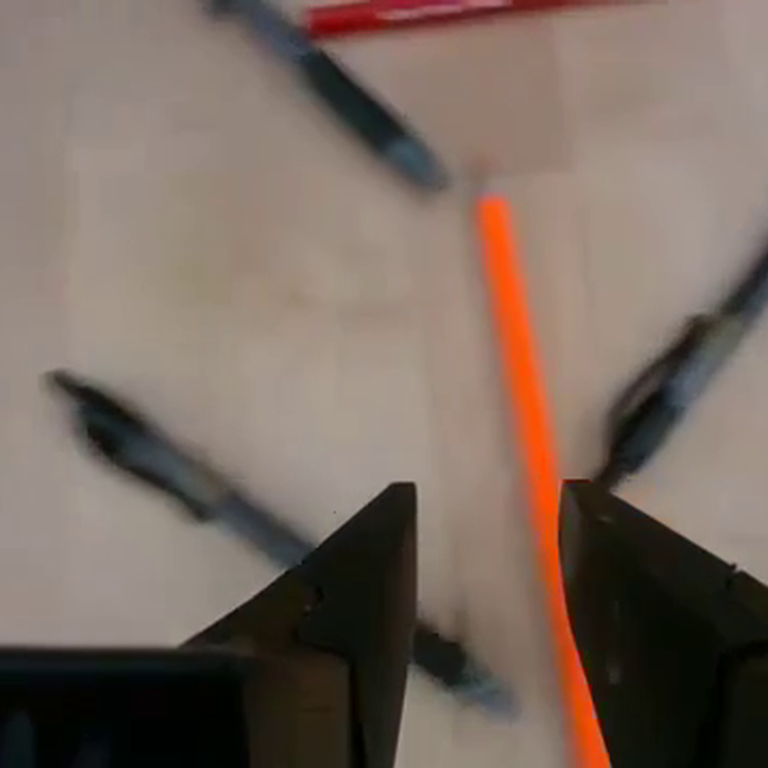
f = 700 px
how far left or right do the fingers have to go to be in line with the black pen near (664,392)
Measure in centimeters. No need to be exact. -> Right: 5 cm.
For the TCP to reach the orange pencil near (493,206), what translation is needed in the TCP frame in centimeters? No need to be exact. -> Right: 1 cm, then up: 4 cm, then forward: 10 cm.
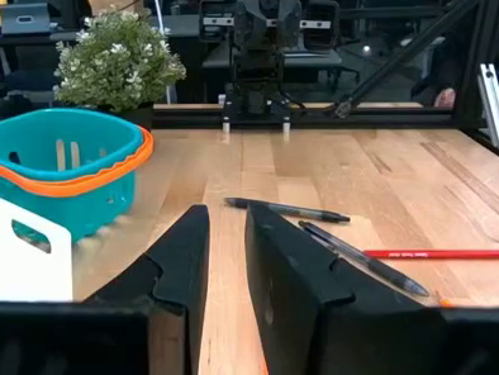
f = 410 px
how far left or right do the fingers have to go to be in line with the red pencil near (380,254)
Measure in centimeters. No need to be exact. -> Right: 17 cm.
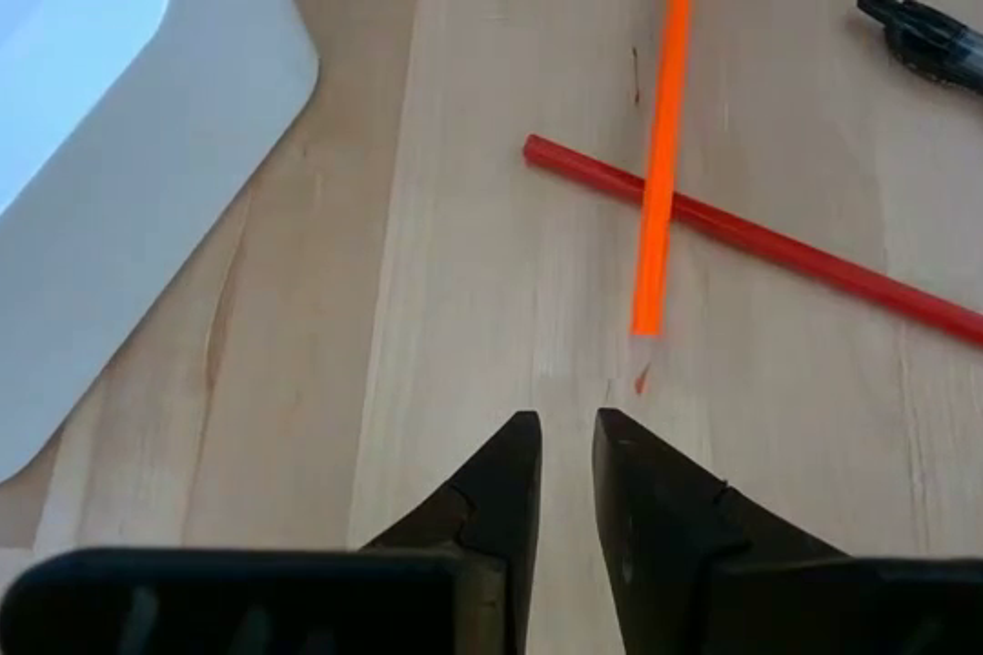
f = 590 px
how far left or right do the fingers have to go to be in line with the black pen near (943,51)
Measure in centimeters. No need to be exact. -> Right: 11 cm.
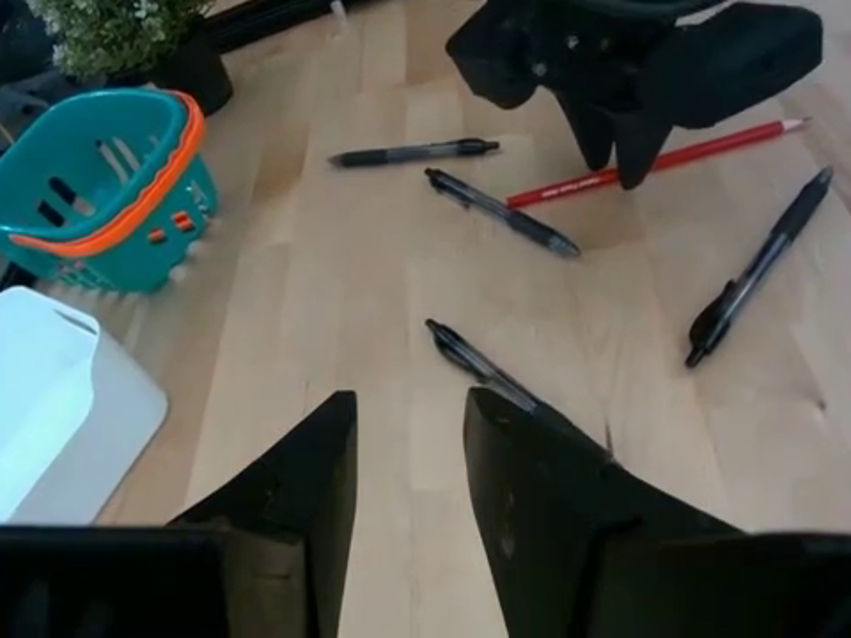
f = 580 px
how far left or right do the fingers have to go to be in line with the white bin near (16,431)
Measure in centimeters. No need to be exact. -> Left: 27 cm.
